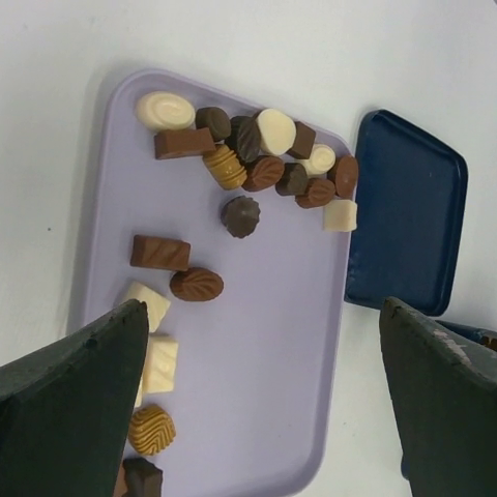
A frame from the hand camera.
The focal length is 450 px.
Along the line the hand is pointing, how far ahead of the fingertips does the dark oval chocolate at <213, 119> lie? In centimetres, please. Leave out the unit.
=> 17.8
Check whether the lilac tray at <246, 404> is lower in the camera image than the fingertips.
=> yes
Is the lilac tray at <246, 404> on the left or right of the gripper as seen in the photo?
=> left
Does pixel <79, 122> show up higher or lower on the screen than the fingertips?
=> higher
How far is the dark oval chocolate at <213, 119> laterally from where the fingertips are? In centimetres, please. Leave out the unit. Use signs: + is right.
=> -3.3
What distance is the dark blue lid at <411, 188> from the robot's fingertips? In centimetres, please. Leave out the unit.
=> 36.1
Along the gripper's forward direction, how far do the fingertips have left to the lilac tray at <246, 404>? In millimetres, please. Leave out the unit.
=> 49
